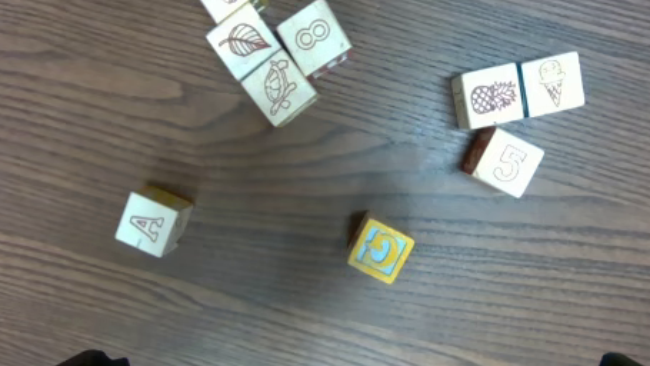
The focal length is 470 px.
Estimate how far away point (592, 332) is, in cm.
30.2
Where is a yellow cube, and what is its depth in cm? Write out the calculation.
Location: (383, 245)
Edges: (355, 237), (404, 264)
Size in pixels = √((404 − 355)² + (264 − 237)²) = 56 px
Actual size ≈ 3.2 cm
Distance = focal length × actual size ÷ size in pixels = 470 × 3.2 ÷ 56 = 26.9 cm
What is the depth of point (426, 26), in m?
0.273
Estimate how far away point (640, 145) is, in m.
0.281
